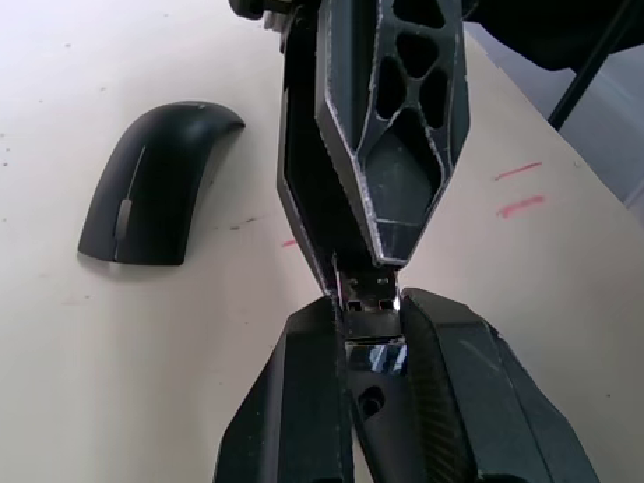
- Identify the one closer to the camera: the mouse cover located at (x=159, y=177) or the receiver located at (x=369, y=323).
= receiver
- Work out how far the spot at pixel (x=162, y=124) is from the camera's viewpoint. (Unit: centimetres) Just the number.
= 28
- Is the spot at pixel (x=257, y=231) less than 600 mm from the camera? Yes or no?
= Yes
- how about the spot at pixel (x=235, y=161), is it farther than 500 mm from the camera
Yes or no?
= No
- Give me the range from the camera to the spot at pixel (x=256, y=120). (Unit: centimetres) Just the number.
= 32
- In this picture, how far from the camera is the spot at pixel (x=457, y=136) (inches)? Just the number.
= 4
